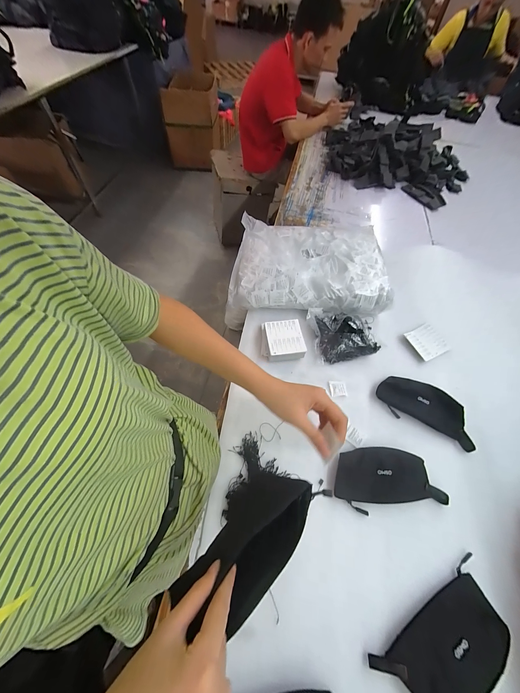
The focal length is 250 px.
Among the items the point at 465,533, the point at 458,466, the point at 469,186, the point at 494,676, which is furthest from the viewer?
the point at 469,186

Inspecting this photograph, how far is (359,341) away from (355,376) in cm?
8.7

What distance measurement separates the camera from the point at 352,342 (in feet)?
2.045

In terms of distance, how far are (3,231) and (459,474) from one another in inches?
30.42

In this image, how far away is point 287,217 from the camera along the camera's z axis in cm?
98.7

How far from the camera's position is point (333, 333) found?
0.633 m

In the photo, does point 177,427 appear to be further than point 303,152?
No

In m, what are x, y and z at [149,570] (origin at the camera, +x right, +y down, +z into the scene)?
(-0.139, 0.281, 0.312)

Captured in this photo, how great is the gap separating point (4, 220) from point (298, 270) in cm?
59.6

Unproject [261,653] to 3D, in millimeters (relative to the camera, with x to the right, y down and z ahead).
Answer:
(2, 462, 374)

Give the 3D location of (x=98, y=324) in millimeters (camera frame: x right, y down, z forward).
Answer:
(-161, -22, 249)

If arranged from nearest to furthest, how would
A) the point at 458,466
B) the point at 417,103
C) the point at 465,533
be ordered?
the point at 465,533 → the point at 458,466 → the point at 417,103

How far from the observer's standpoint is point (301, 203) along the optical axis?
3.434 feet

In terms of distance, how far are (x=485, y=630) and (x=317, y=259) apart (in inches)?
30.60

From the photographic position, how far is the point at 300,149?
131.6cm

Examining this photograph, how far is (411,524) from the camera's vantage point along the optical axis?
0.479 m

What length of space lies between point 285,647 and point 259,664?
0.043 metres

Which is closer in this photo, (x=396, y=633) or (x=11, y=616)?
(x=11, y=616)

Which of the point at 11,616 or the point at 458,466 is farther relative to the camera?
the point at 458,466

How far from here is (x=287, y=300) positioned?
2.233 feet

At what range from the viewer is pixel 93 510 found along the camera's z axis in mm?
214

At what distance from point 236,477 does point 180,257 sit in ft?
6.809

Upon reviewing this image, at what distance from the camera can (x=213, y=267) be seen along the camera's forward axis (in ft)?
6.641
